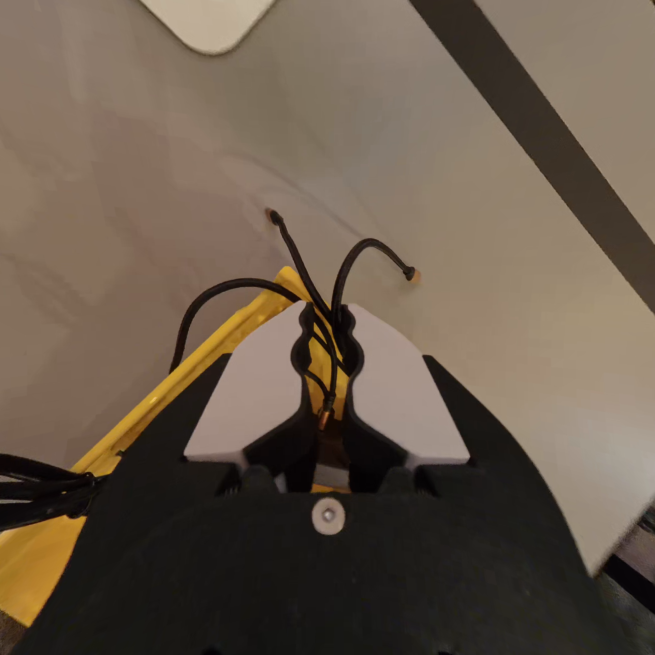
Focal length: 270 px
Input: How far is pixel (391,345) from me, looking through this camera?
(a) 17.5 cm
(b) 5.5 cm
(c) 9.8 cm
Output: c
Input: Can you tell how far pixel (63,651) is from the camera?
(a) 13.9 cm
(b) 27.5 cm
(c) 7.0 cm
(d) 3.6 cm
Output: d
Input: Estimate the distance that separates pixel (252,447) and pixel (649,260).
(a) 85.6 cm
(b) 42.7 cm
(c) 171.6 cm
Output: b
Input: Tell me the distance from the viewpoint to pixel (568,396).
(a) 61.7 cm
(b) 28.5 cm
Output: b
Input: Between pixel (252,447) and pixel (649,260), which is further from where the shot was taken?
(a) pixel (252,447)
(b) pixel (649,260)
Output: b
